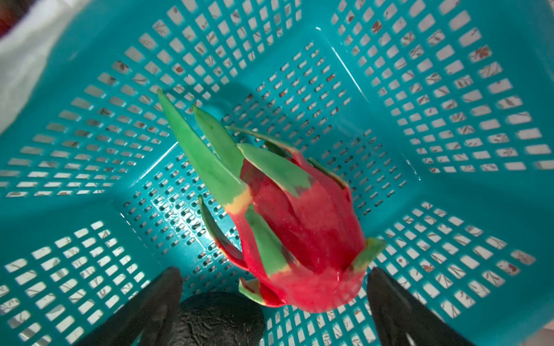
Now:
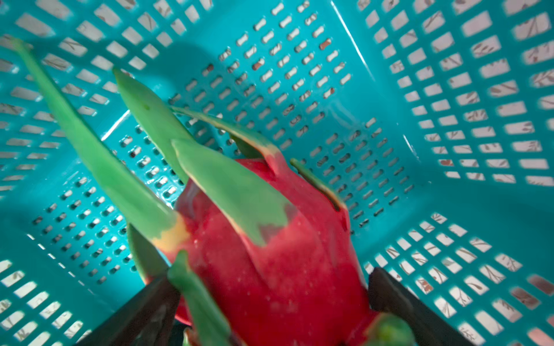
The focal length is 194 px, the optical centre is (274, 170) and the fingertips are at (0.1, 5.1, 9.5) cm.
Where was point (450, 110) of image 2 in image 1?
[422, 120]
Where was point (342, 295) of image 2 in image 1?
[347, 236]
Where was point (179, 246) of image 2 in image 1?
[245, 206]
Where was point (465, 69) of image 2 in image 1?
[424, 92]
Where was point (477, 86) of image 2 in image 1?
[434, 103]
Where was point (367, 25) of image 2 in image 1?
[359, 65]
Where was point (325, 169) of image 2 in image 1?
[333, 168]
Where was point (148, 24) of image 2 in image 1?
[218, 72]
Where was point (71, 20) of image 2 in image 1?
[182, 75]
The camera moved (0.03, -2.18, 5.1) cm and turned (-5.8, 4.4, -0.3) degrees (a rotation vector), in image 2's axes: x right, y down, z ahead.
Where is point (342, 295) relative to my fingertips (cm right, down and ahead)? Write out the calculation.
Same point in image 1: (347, 236)
Lens distortion: small
Corrected for the turn = (347, 236) rotated by (5.8, -4.4, 0.3) degrees = (328, 214)
Shift in y = 214 - 295 = -81 px
Pixels from centre = 214 - 170 = 44 px
Depth = (focal length * move down - pixels from centre * move ahead) / shift = (194 * (-2.18) - 44 * 5.1) / (-81) = (-422.92 - 224.4) / (-81) = -647.32 / (-81) = 8.0 cm
Right of the camera ~ 2.8 cm
Down from the camera ~ 4.8 cm
Offset = (right, down, depth) - fingertips = (2.8, 4.8, 8.0) - (0.1, 5.1, 9.5) = (2.7, -0.3, -1.5) cm
Would closing now pinch that exact spot? maybe
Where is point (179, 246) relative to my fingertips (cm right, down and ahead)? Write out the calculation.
Same point in image 1: (245, 206)
Lens distortion: small
Corrected for the turn = (245, 206) rotated by (5.8, -4.4, 0.3) degrees = (230, 186)
Shift in y = 186 - 246 = -60 px
Pixels from centre = 186 - 170 = 16 px
Depth = (focal length * move down - pixels from centre * move ahead) / shift = (194 * (-2.18) - 16 * 5.1) / (-60) = (-422.92 - 81.6) / (-60) = -504.52 / (-60) = 8.4 cm
Right of the camera ~ -4.1 cm
Down from the camera ~ 3.1 cm
Offset = (right, down, depth) - fingertips = (-4.1, 3.1, 8.4) - (0.1, 5.1, 9.5) = (-4.2, -2.0, -1.1) cm
Would closing now pinch that exact spot? no
